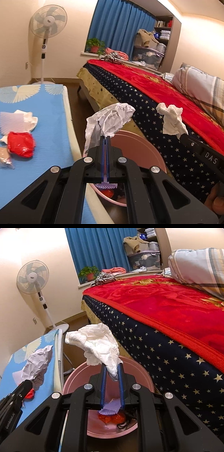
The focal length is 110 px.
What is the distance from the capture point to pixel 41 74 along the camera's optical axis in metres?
1.070

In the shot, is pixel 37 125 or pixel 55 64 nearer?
pixel 37 125

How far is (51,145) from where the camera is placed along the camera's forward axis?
218 mm

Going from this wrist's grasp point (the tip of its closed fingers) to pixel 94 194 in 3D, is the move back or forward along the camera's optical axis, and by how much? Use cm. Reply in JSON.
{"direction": "forward", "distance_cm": 2.6}

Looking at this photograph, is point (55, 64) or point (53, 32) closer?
point (53, 32)

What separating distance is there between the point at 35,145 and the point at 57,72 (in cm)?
144.6

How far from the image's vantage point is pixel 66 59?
129.5 centimetres

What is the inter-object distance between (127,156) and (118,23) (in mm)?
2513

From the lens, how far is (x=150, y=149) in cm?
33.3

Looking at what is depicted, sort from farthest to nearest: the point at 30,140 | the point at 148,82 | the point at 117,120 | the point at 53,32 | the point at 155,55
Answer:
the point at 155,55 > the point at 53,32 > the point at 148,82 > the point at 30,140 > the point at 117,120

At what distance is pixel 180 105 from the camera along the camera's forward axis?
1.100 feet

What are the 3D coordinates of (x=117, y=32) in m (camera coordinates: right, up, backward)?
(0.154, 1.748, -1.860)

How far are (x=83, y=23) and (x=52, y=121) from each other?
1.519 meters

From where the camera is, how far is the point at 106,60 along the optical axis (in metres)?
0.941

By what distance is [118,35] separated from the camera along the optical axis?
191.6cm

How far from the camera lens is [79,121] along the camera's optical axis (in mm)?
901

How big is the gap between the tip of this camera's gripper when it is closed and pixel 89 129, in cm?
2.4

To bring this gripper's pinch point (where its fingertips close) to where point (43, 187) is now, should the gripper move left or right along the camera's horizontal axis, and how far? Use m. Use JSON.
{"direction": "left", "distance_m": 0.036}

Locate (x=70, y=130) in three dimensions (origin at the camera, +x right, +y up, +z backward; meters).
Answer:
(-0.113, -0.051, -0.273)

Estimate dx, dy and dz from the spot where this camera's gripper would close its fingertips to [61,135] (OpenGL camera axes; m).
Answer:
(-0.122, -0.025, -0.120)

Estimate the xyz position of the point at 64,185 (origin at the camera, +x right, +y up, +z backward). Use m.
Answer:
(-0.034, -0.054, -0.058)

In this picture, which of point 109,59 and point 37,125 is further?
point 109,59

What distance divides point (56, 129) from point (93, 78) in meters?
0.607

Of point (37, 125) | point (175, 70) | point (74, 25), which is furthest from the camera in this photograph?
point (175, 70)

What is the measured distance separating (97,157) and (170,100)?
0.368 metres

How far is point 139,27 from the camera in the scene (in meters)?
1.939

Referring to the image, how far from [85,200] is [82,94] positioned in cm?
127.3
